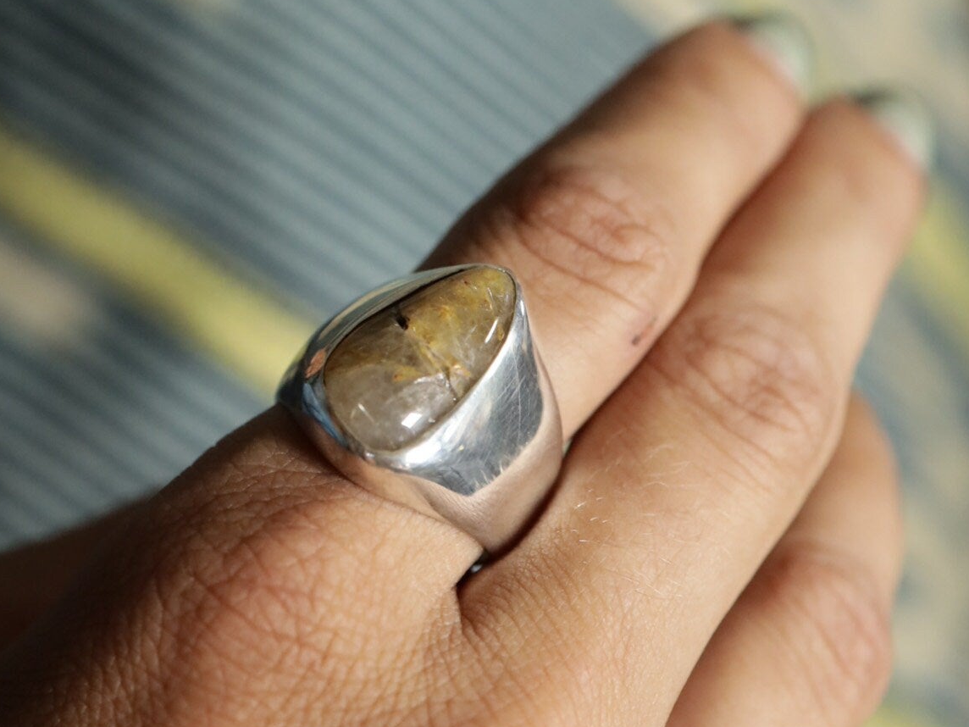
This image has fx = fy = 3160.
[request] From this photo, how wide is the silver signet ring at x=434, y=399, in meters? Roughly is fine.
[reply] approx. 0.02 m
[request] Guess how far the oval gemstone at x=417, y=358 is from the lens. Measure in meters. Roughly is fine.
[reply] approx. 0.25 m
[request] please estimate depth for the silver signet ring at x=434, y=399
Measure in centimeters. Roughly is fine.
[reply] approx. 24 cm
